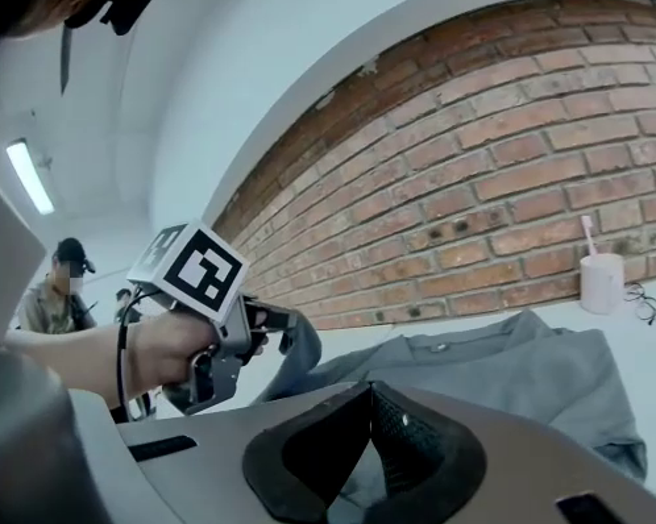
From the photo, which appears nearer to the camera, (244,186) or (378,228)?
(378,228)

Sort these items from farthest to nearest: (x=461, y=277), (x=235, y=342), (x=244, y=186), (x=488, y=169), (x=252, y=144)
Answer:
(x=244, y=186) > (x=252, y=144) > (x=461, y=277) > (x=488, y=169) > (x=235, y=342)

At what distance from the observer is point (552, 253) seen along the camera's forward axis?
240 millimetres

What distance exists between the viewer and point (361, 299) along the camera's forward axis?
580 millimetres

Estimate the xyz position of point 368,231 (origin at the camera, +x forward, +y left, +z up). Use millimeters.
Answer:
(520, -105, 84)

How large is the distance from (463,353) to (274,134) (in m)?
0.763

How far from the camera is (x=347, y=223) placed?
56.1 cm

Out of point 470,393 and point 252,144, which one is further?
point 252,144

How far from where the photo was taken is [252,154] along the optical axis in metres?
0.654

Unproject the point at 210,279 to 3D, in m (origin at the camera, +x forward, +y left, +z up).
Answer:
(0.158, 0.098, -0.013)

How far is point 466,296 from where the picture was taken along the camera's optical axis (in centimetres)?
37.6

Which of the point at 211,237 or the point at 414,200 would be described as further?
the point at 414,200

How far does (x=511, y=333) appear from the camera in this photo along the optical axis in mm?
226

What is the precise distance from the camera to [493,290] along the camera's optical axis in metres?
0.334

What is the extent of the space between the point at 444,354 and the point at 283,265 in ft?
2.147

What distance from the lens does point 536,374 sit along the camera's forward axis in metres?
0.133

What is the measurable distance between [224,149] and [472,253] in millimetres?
850

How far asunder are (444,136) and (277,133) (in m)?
0.487

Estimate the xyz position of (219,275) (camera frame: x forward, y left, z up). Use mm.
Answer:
(164, 92, -10)

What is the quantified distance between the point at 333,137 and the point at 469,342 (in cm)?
61.3

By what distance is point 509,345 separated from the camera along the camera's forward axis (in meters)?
0.210

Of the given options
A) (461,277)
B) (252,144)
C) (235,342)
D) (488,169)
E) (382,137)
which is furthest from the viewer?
(252,144)

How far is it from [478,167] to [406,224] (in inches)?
8.01
